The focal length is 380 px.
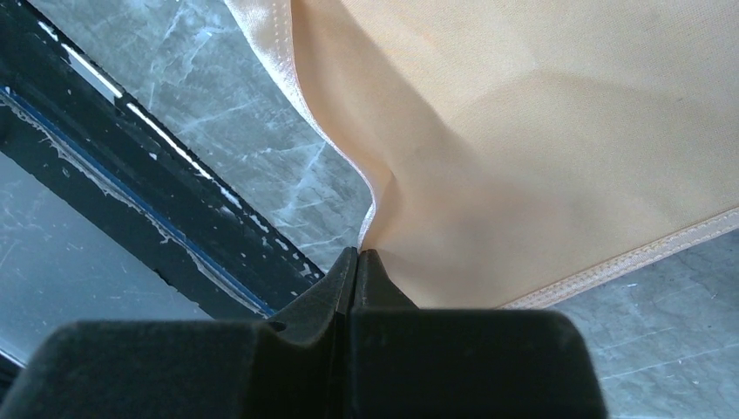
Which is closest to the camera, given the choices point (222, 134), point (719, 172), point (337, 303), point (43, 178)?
point (337, 303)

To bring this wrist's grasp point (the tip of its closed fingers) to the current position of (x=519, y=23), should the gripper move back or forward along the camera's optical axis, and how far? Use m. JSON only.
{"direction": "back", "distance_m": 0.023}

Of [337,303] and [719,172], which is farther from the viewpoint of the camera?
[719,172]

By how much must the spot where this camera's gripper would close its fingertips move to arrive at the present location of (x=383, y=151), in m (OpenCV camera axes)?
(0.009, -0.043, 0.013)

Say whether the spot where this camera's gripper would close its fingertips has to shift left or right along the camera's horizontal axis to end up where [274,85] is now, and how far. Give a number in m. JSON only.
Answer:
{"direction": "left", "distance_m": 0.040}

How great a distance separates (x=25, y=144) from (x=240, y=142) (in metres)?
0.158

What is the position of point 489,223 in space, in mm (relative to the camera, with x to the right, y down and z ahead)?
(51, 7, 171)

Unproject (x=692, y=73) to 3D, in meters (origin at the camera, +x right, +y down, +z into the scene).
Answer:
(0.102, -0.043, 0.121)

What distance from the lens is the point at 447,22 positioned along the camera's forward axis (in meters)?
0.133

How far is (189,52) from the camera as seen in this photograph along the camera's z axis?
0.568 feet

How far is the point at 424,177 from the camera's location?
0.539 ft

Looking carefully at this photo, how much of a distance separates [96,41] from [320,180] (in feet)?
0.424

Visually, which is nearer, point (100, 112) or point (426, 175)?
point (426, 175)

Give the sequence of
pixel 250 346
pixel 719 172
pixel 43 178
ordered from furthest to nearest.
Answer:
pixel 43 178 > pixel 719 172 > pixel 250 346

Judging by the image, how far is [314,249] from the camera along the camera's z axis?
8.75 inches

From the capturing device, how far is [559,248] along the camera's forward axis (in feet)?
0.555

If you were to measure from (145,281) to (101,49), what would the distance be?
6.92 inches

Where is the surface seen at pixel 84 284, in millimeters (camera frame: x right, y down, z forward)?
(-253, 66, 323)

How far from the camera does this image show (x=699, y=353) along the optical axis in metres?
0.186

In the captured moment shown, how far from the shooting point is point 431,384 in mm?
30

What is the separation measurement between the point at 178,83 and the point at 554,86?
0.170 metres

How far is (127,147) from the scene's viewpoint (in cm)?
21.8

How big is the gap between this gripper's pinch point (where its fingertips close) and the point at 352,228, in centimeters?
5.7

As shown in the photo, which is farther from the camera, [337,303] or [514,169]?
[514,169]

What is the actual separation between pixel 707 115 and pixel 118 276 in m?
0.369

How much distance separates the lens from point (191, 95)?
0.611 feet

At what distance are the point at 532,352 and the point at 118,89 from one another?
235 millimetres
